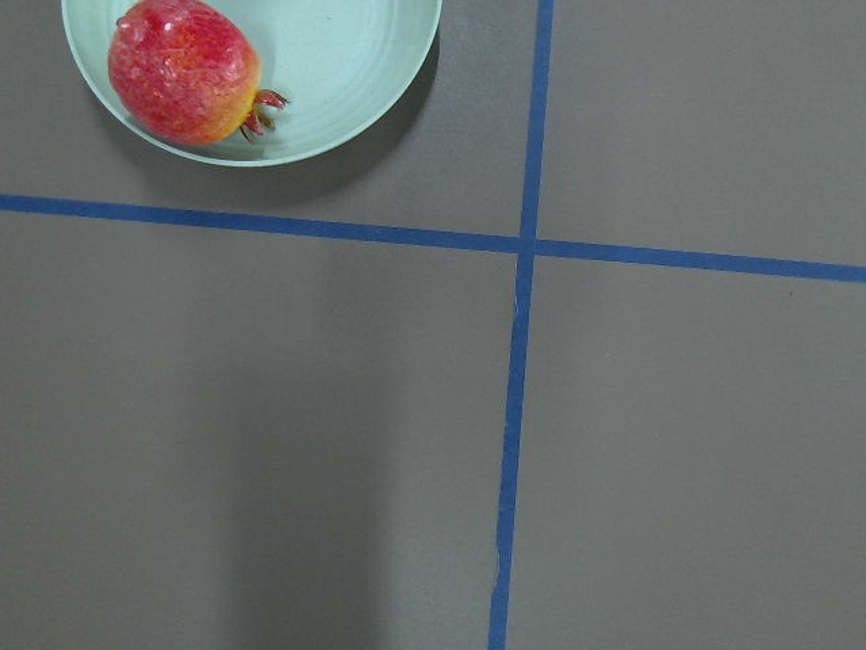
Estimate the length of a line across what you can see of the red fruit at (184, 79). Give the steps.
True span ≈ 7.2 cm
Edge pixels: (135, 115), (244, 36)
Span in pixels = √((244 - 135)² + (115 - 36)²) = 135 px
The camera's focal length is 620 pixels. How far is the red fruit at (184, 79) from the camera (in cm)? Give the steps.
Distance from the camera = focal length · true span / span in pixels = 620 · 7.2 / 135 = 33.1 cm
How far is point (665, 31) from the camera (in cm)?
40.0
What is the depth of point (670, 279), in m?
0.389
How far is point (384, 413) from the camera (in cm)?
38.4
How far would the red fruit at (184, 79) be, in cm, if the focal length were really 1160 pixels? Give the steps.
Distance from the camera = focal length · true span / span in pixels = 1160 · 7.2 / 135 = 61.9 cm
